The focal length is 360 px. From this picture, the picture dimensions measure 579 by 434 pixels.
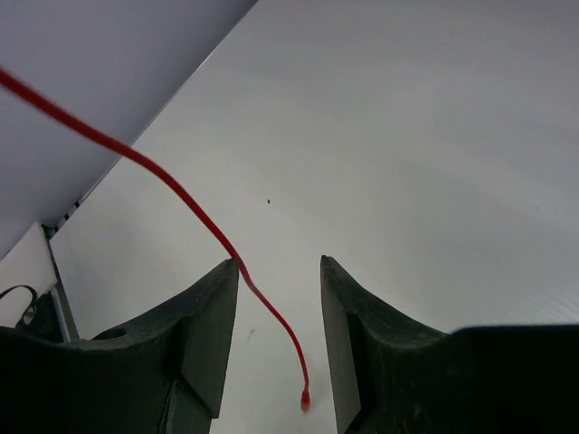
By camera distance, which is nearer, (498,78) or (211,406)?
(211,406)

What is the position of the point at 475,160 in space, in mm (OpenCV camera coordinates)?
(158, -51, 305)

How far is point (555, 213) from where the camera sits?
258mm

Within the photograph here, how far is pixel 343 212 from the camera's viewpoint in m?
0.347

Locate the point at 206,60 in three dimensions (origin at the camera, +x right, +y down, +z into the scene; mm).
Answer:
(-147, -277, 618)

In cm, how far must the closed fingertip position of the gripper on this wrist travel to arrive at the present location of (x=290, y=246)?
21.1

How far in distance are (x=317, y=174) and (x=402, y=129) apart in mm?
96

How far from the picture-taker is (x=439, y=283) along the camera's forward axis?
276 millimetres

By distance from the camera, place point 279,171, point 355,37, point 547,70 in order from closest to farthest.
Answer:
point 547,70 < point 279,171 < point 355,37

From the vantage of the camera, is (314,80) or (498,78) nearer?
(498,78)

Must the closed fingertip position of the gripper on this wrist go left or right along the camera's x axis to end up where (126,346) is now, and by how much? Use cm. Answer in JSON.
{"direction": "left", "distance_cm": 2.3}

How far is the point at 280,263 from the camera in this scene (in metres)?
0.357

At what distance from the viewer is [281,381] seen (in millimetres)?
304

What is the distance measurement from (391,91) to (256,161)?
17.4cm

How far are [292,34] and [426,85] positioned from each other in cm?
25.0

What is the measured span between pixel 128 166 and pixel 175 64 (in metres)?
0.217

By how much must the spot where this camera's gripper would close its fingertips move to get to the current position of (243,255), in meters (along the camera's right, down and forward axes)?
(-0.046, 0.019, 0.237)

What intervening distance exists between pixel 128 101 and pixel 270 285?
488mm

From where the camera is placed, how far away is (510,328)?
0.110 ft

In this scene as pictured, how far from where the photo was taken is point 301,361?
30.1 centimetres

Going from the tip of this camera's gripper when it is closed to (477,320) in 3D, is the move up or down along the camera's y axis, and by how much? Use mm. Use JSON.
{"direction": "down", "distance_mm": 53}

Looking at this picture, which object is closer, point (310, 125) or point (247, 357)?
point (247, 357)

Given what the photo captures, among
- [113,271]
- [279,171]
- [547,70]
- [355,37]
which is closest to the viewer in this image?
[547,70]

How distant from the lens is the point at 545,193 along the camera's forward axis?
267mm

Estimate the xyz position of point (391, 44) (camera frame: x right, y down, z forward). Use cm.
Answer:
(11.7, -20.6, 41.7)

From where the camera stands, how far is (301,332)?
0.314 meters

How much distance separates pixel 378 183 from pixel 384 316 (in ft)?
0.886
